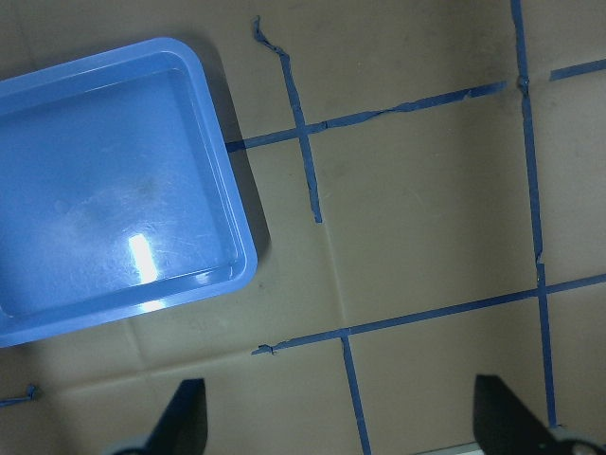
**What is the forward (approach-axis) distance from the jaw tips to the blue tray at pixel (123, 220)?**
0.330 m from the fingertips.

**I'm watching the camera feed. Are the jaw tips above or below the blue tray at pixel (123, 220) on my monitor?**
The jaw tips appear below the blue tray at pixel (123, 220) in the photo.

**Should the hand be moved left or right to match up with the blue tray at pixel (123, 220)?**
It's left for the blue tray at pixel (123, 220).

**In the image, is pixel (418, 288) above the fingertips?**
Yes.

